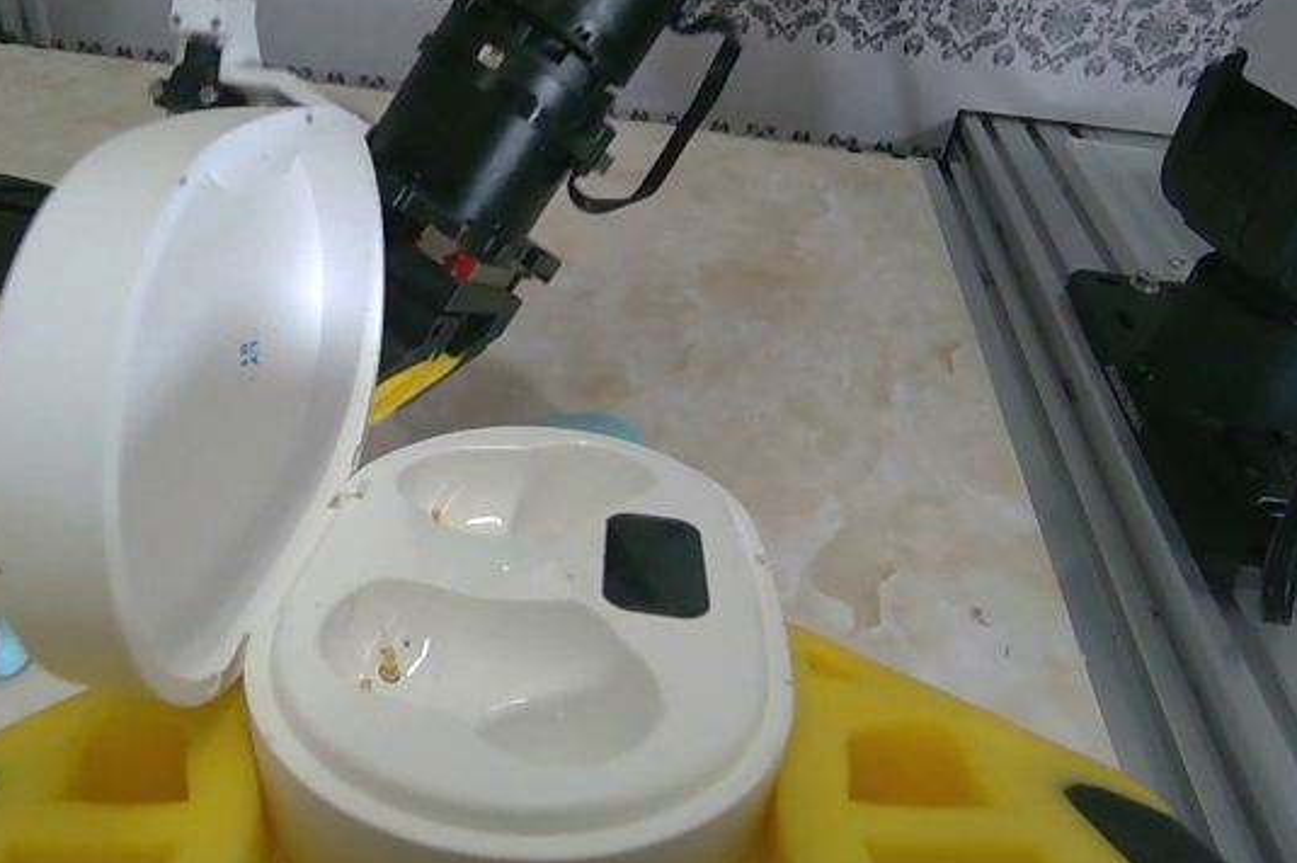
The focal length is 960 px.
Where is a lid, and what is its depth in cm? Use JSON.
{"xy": [185, 393], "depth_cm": 6.6}
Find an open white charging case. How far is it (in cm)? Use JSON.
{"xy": [524, 648], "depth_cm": 7.0}
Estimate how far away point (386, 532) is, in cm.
8.2
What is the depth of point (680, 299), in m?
0.464
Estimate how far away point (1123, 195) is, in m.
0.570
